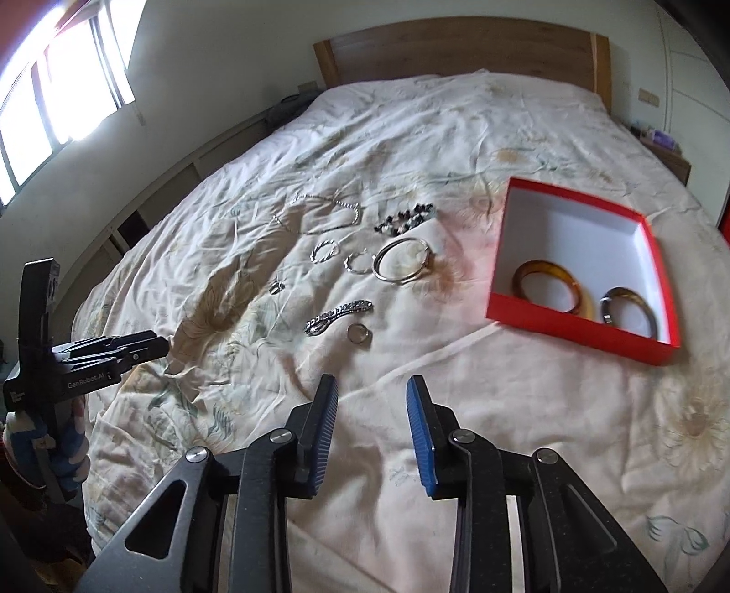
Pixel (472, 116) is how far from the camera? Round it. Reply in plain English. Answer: From where the picture was taken, pixel (472, 116) is about 66 cm away.
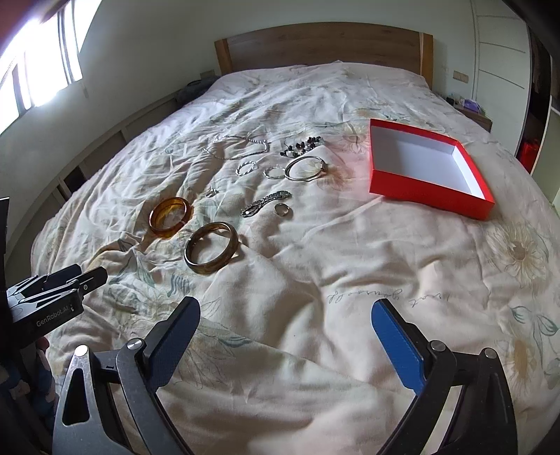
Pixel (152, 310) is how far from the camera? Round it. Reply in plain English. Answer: From where the picture was taken, pixel (152, 310) is about 18 cm away.
